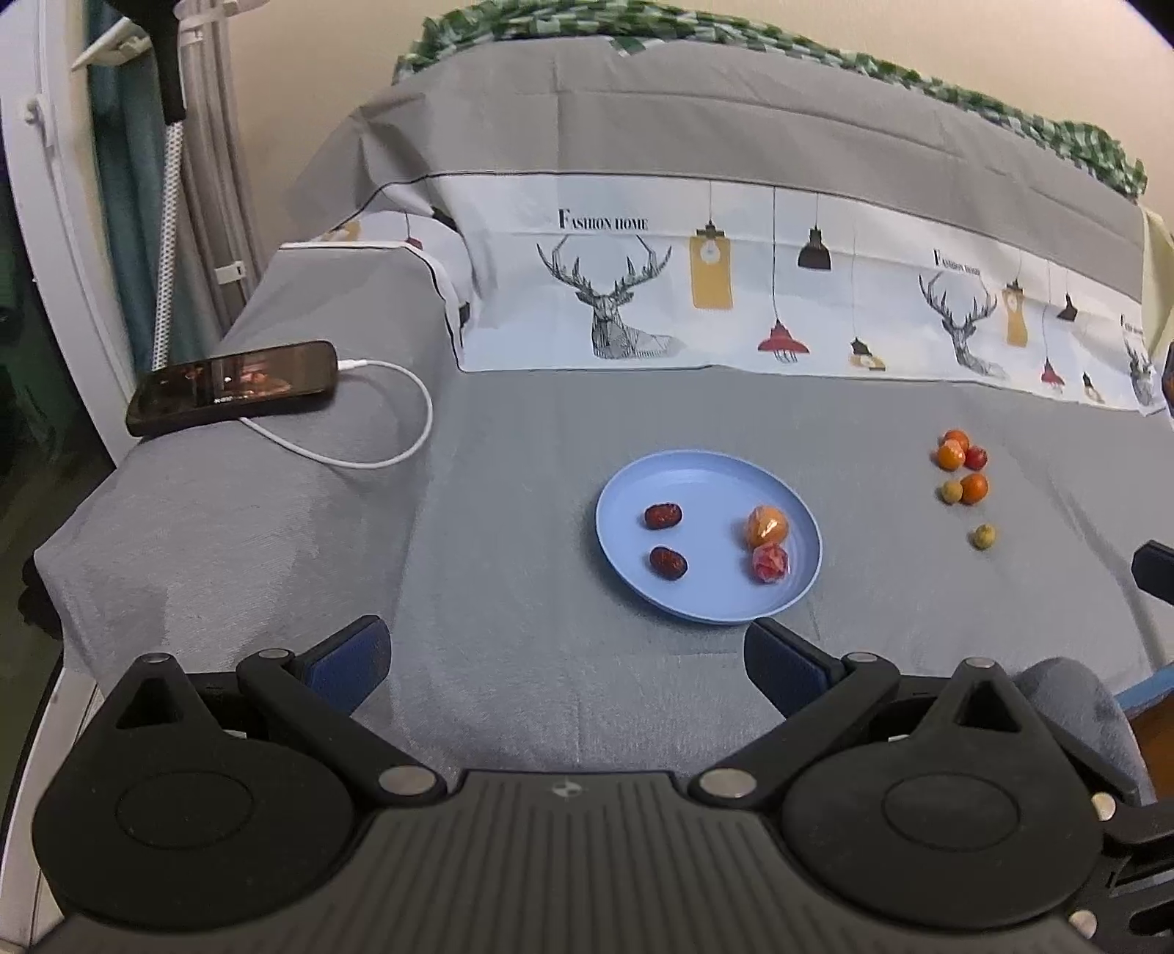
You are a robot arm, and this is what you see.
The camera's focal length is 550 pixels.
Q: Work out how far the phone seen at (287,379) is from the camera's viewpoint. [inches] No need to be exact. Answer in JSON.
A: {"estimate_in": 13}
Q: Would the blue plate go between two walls 10 inches apart? Answer in JSON.
A: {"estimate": true}
Q: The date seen at (666,561) and the orange fruit seen at (976,488): distance in inches? No need to be exact. Answer in JSON.
A: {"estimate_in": 15}
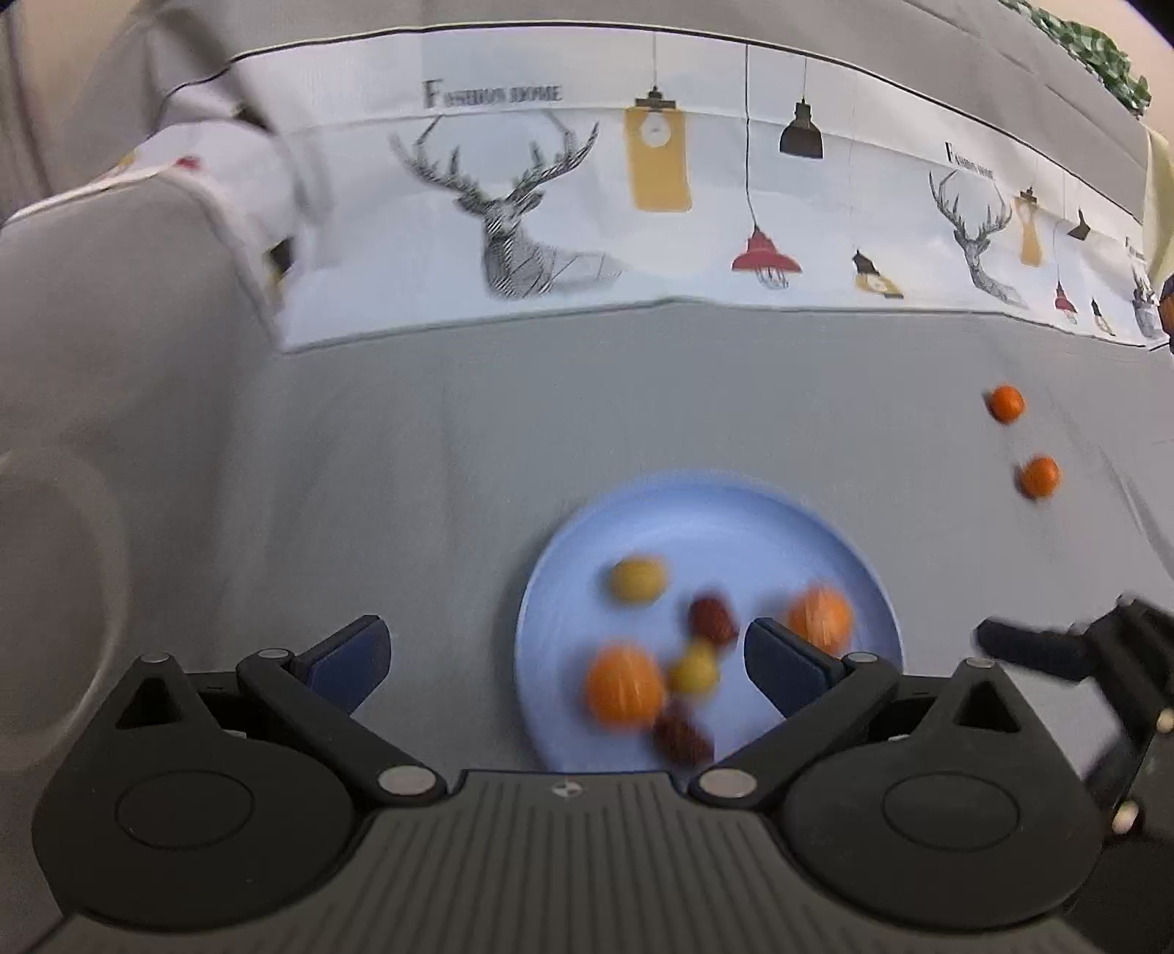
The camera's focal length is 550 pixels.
Q: Work out how far the yellow-brown round fruit seen at (637,577) is from the camera's viewpoint. [inches] No need to be exact. Answer in JSON.
A: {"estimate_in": 10}
Q: Would the yellow-brown round fruit seen at (637,577) go between two walls 0.64 inches apart? Answer in JSON.
A: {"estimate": false}
Q: The blue plate seen at (735,538) and the yellow-brown round fruit seen at (637,577): distance in inches? No need to be exact. Answer in JSON.
A: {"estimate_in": 3}
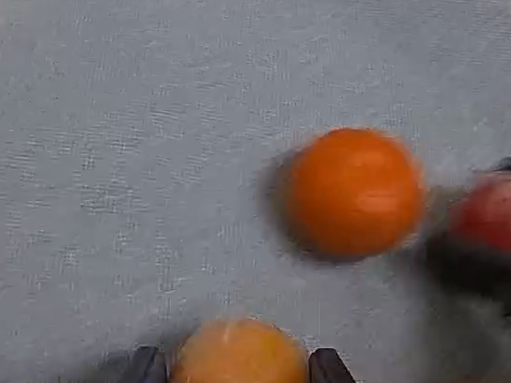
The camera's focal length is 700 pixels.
Q: Work out how far the orange fruit seen at (352,185) is from the camera's viewpoint. [inches] No need to be exact. Answer in JSON.
A: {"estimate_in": 7}
Q: Would the orange fruit seen at (352,185) go between two walls 0.72 inches apart? Answer in JSON.
A: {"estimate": false}
